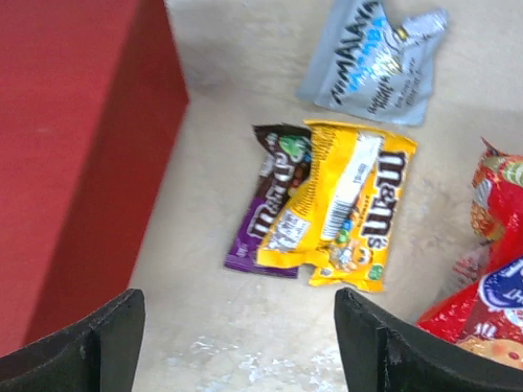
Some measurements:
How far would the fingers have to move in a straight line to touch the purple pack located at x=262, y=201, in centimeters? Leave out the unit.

18.8

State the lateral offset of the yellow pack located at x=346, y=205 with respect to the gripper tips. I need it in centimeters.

7.8 to the right

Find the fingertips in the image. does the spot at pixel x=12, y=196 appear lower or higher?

higher

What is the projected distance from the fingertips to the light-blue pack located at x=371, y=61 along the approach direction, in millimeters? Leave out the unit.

219

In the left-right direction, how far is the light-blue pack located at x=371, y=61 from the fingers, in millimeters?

98 to the right

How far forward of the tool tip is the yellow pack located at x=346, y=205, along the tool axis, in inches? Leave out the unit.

5.3

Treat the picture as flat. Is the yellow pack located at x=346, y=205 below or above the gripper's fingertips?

above

